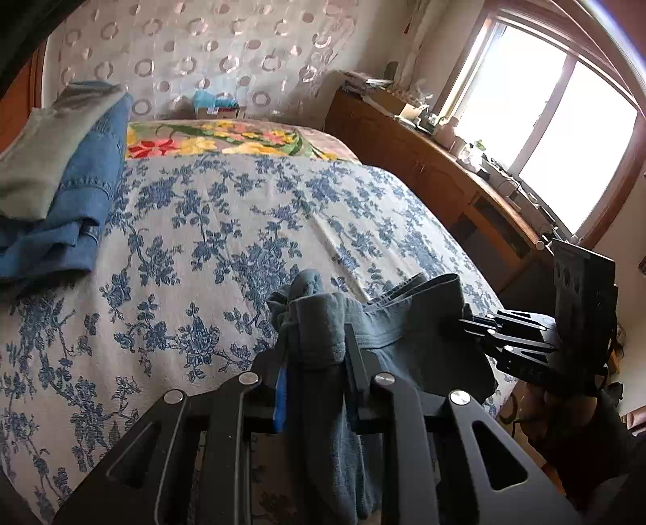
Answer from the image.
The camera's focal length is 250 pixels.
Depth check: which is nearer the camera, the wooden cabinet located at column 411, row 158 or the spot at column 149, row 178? spot at column 149, row 178
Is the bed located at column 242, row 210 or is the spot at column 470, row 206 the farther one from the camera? spot at column 470, row 206
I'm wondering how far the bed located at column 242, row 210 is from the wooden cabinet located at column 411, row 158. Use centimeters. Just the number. 146.0
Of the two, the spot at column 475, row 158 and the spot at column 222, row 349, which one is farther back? spot at column 475, row 158
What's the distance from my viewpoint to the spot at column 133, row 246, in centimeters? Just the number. 18.4
